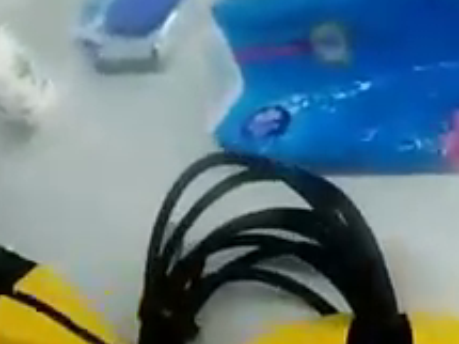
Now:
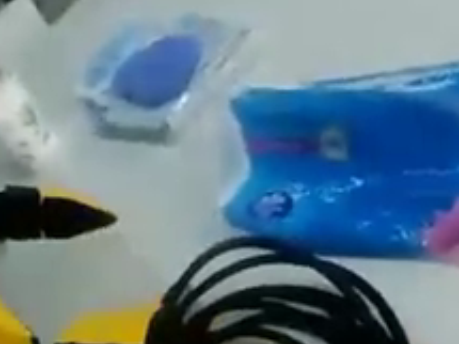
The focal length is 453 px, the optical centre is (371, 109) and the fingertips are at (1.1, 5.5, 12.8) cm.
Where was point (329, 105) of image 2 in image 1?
[323, 0]
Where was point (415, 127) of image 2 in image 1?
[423, 14]
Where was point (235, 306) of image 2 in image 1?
[227, 243]
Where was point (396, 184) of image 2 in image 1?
[406, 84]
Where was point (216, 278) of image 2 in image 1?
[199, 208]
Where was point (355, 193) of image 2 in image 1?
[360, 98]
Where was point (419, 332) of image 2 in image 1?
[439, 265]
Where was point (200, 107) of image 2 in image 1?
[189, 26]
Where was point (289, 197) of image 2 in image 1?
[285, 111]
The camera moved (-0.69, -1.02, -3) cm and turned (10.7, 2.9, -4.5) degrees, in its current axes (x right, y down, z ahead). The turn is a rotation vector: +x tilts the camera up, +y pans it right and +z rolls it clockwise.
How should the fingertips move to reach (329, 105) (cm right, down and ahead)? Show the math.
In image 1: (323, 0)
Lens distortion: too large to triangulate
Depth by eye ≈ 20.5 cm
Right of the camera = (x − centre x) × depth ÷ focal length = (329 − 371) × 20.5 ÷ 453 = -1.9 cm
Down from the camera = (y − centre y) × depth ÷ focal length = (105 − 109) × 20.5 ÷ 453 = -0.2 cm
Offset = (right, down, depth) − fingertips = (-1.9, -0.2, 20.5) − (1.1, 5.5, 12.8) = (-3.0, -5.7, 7.7) cm
Between the fingers? no
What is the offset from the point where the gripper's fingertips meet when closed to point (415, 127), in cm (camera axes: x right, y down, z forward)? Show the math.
In image 1: (423, 14)
Lens distortion: small
Corrected for the turn = (423, 14) rotated by (-10.7, -2.9, 4.5) degrees = (403, 103)
Disparity in y = 103 − 127 = -24 px
Pixels from centre = 103 − 109 = -6 px
Depth = (focal length × move down − pixels from centre × move ahead) ÷ disparity = (453 × (-1.02) − (-6) × (-3)) ÷ (-24) = (-462.06 − 18) ÷ (-24) = -480.06 ÷ (-24) = 20.0 cm
Right of the camera = (x − centre x) × depth ÷ focal length = (415 − 371) × 20.0 ÷ 453 = 1.9 cm
Down from the camera = (y − centre y) × depth ÷ focal length = (127 − 109) × 20.0 ÷ 453 = 0.8 cm
Offset = (right, down, depth) − fingertips = (1.9, 0.8, 20.0) − (1.1, 5.5, 12.8) = (0.8, -4.7, 7.2) cm
Between the fingers? no
